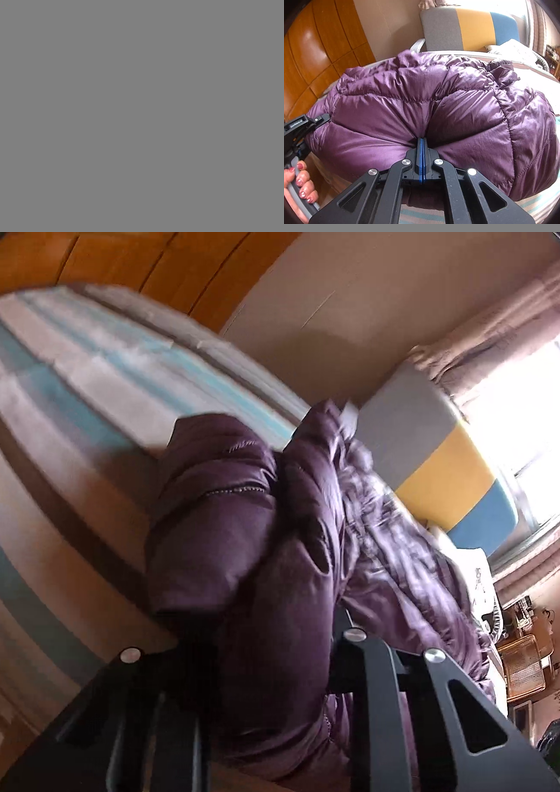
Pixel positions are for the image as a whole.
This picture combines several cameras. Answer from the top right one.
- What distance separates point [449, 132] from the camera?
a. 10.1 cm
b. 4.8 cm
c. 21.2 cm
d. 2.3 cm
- a. 10.1 cm
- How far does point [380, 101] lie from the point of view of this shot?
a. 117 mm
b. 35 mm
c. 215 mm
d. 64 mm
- a. 117 mm
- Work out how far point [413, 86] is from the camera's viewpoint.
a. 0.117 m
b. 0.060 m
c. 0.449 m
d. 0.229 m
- a. 0.117 m
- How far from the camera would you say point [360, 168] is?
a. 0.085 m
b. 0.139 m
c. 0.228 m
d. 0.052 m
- a. 0.085 m
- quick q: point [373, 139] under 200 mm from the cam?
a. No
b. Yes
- b. Yes
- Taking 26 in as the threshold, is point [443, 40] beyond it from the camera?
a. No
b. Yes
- b. Yes
